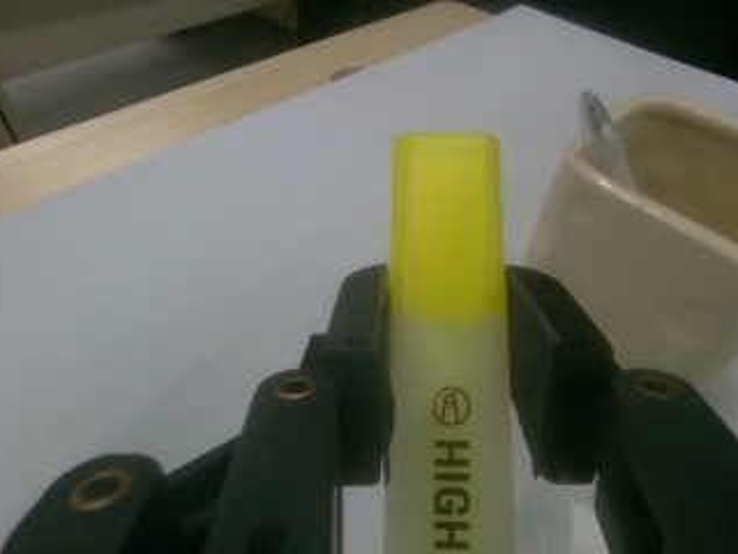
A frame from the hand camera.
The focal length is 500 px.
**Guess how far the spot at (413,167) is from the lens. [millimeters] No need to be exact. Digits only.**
100

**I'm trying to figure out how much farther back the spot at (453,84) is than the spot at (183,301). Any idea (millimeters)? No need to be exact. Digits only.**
175

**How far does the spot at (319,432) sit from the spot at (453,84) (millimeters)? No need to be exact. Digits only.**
414

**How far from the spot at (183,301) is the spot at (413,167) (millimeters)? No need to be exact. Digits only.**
183

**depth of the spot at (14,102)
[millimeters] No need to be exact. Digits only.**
1588

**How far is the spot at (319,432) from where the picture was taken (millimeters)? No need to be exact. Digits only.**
62

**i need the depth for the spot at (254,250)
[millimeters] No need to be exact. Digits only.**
276

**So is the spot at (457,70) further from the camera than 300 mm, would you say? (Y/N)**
Y

